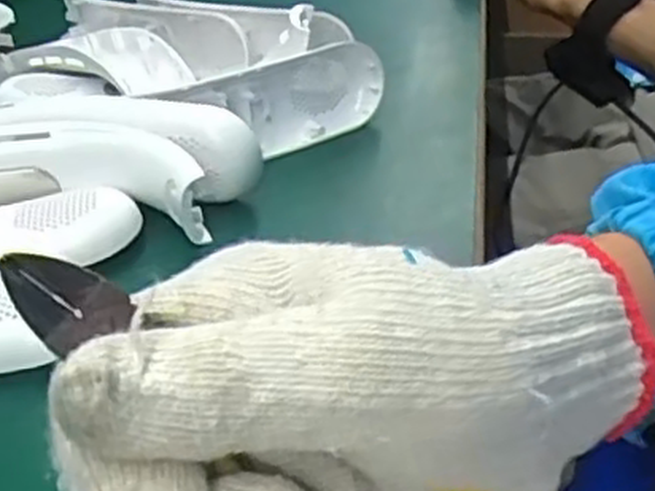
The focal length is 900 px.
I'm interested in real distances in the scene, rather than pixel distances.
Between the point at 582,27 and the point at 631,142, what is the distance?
177mm

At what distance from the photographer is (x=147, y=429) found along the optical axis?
18.2 cm

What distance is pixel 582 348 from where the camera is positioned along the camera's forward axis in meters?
0.218

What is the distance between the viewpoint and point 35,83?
549 mm

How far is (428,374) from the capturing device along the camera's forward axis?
193 mm

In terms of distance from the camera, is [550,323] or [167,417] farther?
[550,323]

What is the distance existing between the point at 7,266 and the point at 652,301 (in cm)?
17.3

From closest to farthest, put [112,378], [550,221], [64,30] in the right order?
1. [112,378]
2. [64,30]
3. [550,221]

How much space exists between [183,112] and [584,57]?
0.405 meters

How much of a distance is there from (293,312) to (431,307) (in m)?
0.031

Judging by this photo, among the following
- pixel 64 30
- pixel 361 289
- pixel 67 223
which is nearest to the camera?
pixel 361 289

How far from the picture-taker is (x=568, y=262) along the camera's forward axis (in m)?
0.235

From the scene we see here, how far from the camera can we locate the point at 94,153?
1.400ft

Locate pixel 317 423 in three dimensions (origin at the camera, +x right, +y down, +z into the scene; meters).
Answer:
(-0.002, 0.037, 0.190)

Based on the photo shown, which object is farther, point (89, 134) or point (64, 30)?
point (64, 30)

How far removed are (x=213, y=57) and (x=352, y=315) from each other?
0.431 metres

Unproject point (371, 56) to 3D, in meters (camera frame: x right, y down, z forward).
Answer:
(0.025, -0.110, 0.512)

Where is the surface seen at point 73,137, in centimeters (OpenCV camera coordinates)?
(-12.2, -5.2, 42.9)

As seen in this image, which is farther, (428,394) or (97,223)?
(97,223)

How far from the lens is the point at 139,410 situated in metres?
0.181

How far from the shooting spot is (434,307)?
0.201m

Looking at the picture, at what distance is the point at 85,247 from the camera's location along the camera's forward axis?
40.3cm

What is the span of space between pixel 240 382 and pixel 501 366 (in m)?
0.058
